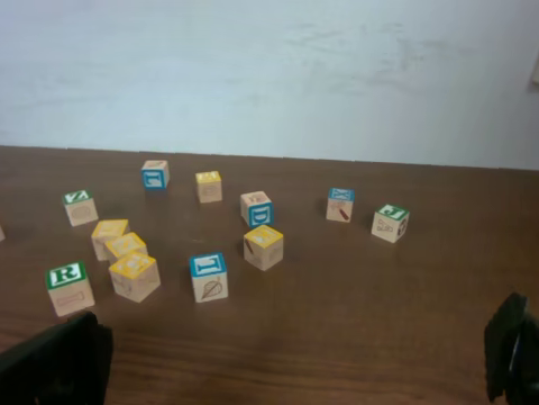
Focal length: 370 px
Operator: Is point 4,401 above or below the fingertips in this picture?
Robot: In the picture, point 4,401 is below the fingertips.
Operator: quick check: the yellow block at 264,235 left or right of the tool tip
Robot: From the hand's current position, the yellow block at 264,235 is to the left.
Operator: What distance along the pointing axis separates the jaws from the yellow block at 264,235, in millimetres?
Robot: Counting only the direction the gripper points, the yellow block at 264,235 is ahead of the jaw tips by 254 millimetres.
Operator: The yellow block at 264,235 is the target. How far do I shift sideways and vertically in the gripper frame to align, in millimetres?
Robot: To line the gripper up with the yellow block at 264,235 in its own frame, it should move 17 millimetres left and 116 millimetres down.
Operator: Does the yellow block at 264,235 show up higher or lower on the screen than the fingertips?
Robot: In the image, the yellow block at 264,235 appears higher than the fingertips.
